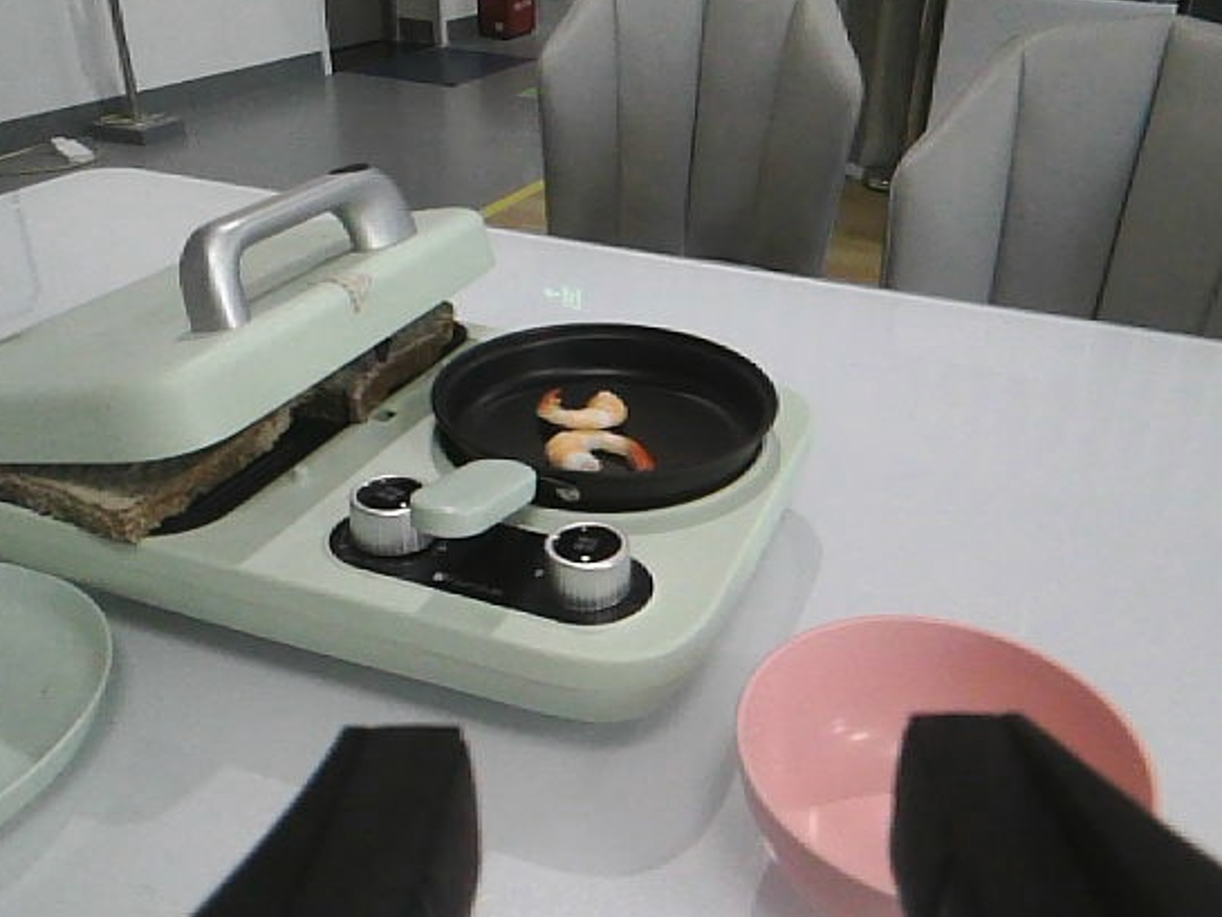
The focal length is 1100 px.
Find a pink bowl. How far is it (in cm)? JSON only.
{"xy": [828, 705], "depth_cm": 40.6}
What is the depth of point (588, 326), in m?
0.59
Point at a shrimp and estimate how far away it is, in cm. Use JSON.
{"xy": [568, 447], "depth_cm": 50.1}
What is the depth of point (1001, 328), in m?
0.83
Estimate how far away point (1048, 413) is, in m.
0.71
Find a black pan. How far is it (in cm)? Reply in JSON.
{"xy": [698, 400], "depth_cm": 56.5}
